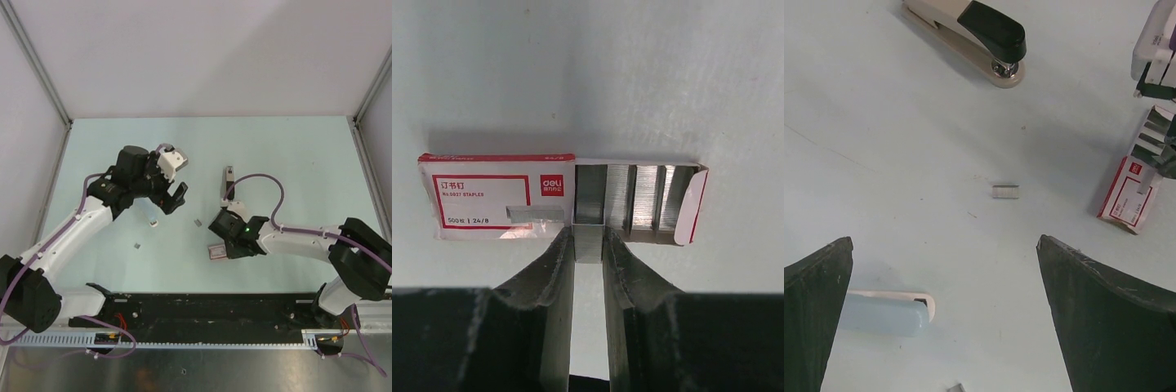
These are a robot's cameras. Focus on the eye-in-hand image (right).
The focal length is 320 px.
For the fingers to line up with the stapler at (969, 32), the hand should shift 2 cm to the right.
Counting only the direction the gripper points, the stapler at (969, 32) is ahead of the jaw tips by 23 cm.
